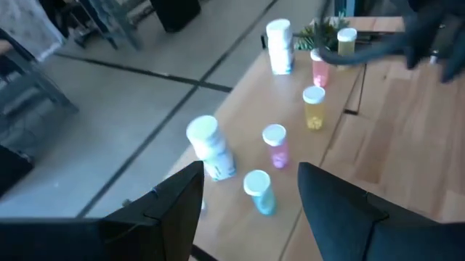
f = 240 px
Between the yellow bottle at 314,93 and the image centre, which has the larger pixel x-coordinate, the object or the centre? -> the object
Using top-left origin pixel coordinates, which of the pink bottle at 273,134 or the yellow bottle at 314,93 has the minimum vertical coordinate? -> the yellow bottle
